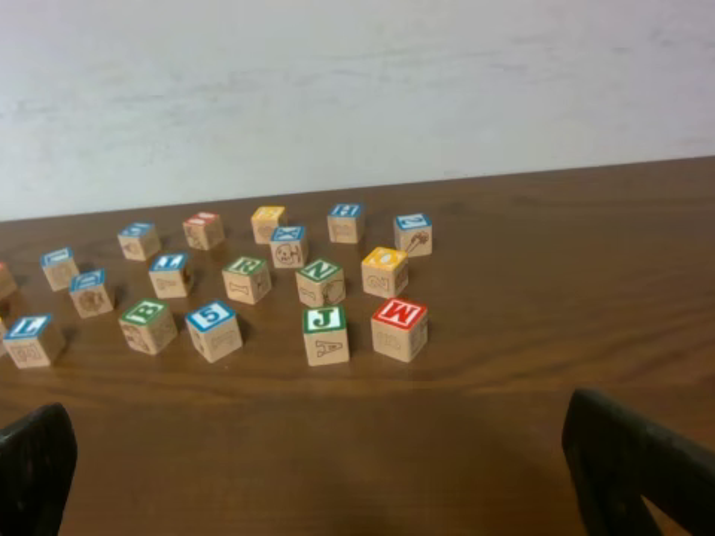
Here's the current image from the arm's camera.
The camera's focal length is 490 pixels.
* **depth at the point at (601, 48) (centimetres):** 53.7
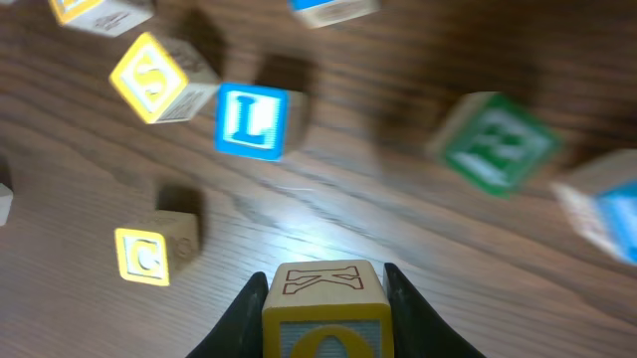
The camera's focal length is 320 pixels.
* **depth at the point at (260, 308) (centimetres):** 7.5
